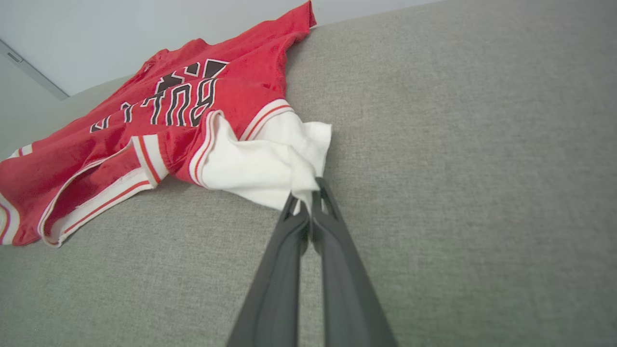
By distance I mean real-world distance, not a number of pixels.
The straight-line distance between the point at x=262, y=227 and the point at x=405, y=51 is two hundred seventeen millimetres.
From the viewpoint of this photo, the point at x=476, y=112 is one hundred sixty-nine millimetres away.
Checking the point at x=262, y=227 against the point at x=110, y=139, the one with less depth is the point at x=262, y=227.
